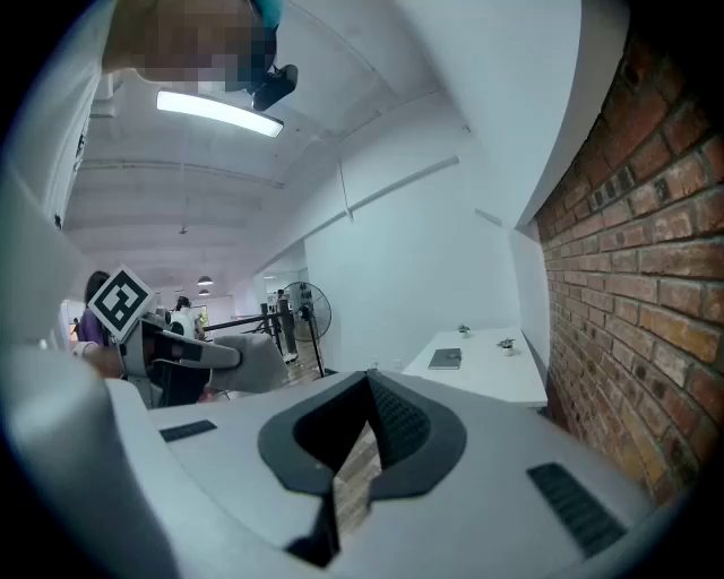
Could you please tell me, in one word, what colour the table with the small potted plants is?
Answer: White
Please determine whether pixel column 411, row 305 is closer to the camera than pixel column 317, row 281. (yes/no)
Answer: Yes.
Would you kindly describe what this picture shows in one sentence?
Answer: A wide-angle view from a robot's wrist or hand-held gripper shows a bright white room with a brick wall on the right, a white table holding small plants, a standing fan and a few people in the background.
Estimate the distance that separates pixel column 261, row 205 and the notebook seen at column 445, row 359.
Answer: 4.57 m.
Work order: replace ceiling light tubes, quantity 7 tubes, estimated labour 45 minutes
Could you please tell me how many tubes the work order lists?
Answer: 7 tubes
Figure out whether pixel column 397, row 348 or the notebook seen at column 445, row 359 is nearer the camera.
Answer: The notebook seen at column 445, row 359.
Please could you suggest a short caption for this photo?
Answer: Gripper's view of a bright room with a brick wall
